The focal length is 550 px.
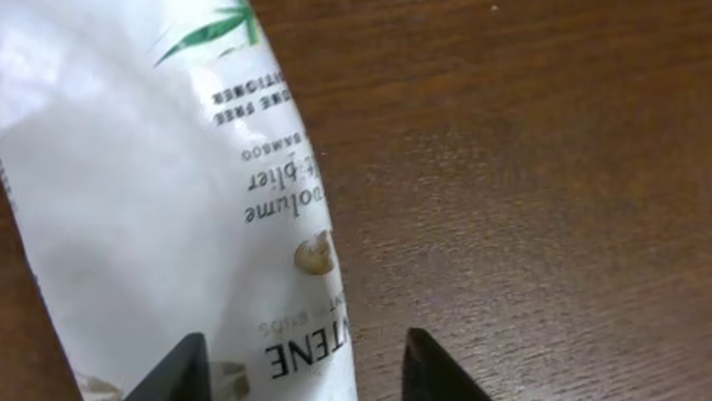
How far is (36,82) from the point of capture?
9.9 centimetres

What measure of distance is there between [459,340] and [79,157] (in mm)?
118

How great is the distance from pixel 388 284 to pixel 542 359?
56mm

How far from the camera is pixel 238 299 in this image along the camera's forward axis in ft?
0.340

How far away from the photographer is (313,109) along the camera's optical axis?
0.153 meters

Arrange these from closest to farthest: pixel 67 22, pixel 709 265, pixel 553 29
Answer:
pixel 67 22, pixel 553 29, pixel 709 265

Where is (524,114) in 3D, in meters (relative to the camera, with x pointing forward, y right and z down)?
(0.171, 0.051, -0.026)

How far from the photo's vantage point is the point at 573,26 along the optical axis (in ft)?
0.574

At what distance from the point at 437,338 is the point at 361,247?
0.036 m

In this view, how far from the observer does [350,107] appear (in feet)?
0.511

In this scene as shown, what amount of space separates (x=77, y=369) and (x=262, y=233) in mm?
50

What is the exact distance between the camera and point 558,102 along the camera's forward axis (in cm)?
17.5

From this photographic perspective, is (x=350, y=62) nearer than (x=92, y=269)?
No

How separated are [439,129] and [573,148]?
0.149 feet

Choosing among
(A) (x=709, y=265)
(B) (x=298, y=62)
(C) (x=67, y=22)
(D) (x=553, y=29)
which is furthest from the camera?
(A) (x=709, y=265)

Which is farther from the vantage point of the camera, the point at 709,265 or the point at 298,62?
the point at 709,265

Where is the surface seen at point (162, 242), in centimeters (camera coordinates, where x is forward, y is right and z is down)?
(10.3, -3.7, 0.8)

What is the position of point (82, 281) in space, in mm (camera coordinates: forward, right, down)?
(107, -55, 16)

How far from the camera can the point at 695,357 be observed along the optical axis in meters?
0.194

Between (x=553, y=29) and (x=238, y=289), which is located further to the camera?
(x=553, y=29)

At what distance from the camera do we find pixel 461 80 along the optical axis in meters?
0.165

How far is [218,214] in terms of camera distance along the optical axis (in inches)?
4.04

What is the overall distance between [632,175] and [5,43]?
0.178 m
